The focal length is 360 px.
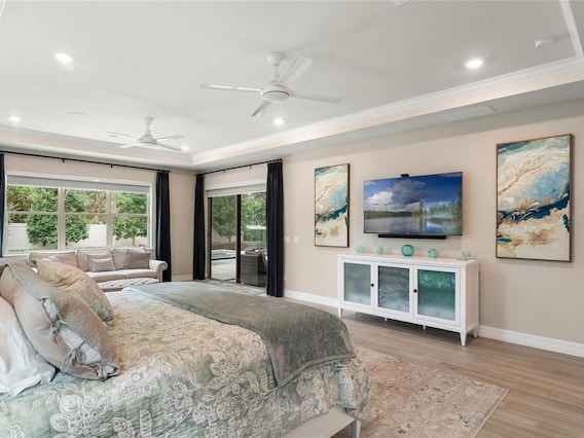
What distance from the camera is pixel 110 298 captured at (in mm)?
2844

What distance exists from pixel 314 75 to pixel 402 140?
1.97m

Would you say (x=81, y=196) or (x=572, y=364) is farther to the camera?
(x=81, y=196)

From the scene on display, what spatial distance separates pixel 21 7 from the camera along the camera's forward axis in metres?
2.39

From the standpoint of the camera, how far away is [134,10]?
246cm

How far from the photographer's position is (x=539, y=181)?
3841 mm

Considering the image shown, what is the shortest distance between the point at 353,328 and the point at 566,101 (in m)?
3.40

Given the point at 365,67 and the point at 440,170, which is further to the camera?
the point at 440,170

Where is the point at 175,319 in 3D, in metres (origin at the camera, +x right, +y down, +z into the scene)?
(-0.71, 0.61, 2.15)

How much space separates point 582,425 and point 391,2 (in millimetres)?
3088

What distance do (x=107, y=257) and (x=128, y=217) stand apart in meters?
1.34

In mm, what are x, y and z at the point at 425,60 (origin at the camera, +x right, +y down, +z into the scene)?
(1201, -1437, 3270)

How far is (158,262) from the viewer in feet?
21.5

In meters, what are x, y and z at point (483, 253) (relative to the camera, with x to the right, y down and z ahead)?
(2.25, 0.40, 4.27)

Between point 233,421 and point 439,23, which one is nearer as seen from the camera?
point 233,421

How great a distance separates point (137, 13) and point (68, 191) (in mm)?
5162

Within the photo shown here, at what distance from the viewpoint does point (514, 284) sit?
4069 mm

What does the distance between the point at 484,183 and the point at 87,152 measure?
6240 mm

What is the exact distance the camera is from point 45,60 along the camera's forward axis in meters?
3.14

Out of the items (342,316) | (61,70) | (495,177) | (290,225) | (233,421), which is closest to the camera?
(233,421)

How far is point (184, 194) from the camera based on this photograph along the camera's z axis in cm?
815

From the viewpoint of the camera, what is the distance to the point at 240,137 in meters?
6.01

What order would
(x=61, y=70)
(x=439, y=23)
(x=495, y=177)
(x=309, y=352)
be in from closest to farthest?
(x=309, y=352) → (x=439, y=23) → (x=61, y=70) → (x=495, y=177)
